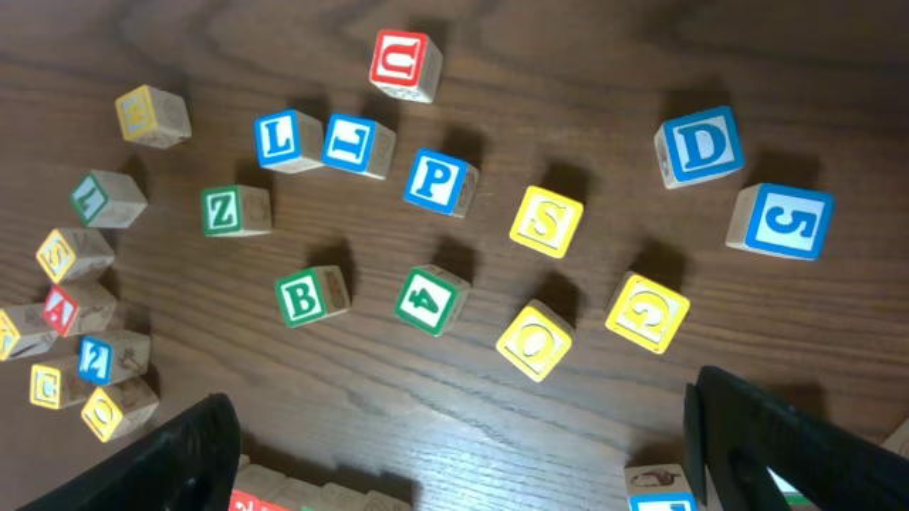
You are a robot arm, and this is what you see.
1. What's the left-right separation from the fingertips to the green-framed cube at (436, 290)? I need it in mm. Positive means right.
-8
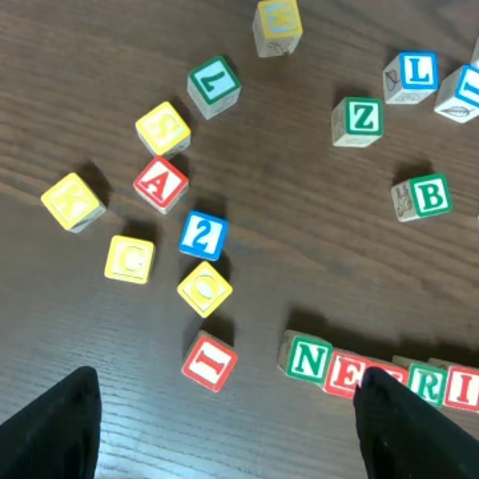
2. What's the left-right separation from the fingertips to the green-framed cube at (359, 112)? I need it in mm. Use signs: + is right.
102
